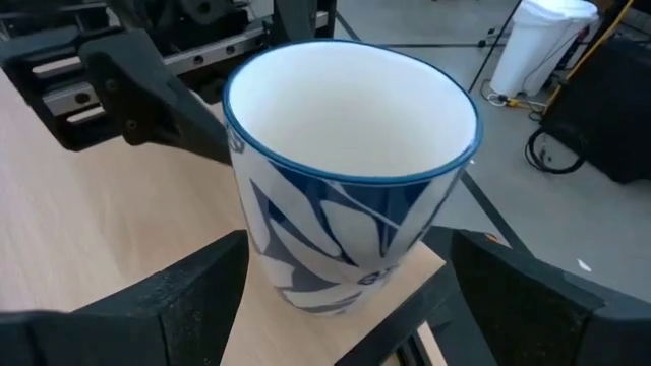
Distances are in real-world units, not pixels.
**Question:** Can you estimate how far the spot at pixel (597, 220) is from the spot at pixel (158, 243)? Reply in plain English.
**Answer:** Just about 196.7 cm.

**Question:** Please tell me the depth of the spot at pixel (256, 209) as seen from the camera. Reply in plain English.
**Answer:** 10.5 cm or so.

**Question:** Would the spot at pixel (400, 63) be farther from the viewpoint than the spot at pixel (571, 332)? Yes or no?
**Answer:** yes

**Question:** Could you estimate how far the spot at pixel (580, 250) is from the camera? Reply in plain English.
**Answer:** Roughly 141.9 cm.

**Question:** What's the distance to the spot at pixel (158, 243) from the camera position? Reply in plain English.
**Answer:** 18.9 cm from the camera.

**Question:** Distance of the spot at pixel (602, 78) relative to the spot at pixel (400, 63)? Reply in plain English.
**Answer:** ~215.3 cm

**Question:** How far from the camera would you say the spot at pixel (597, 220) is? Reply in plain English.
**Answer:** 155.5 cm.

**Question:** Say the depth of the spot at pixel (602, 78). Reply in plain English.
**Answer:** 167.4 cm from the camera.

